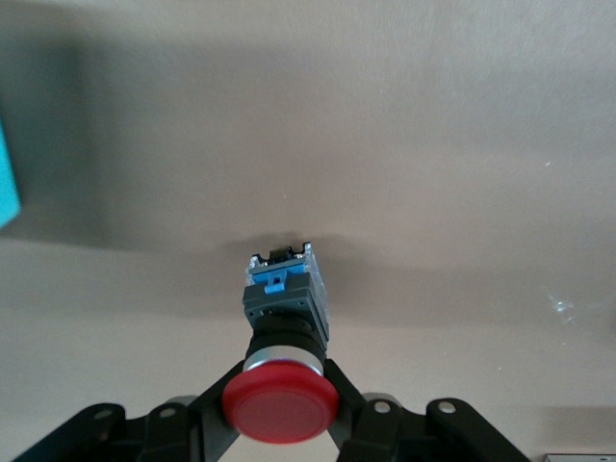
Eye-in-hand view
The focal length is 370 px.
depth at the red button ... 5 inches
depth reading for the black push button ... No black push button visible
point column 181, row 389 depth ... 10 inches
depth order point column 393, row 406 vs point column 346, row 15 - farther ... Point column 346, row 15
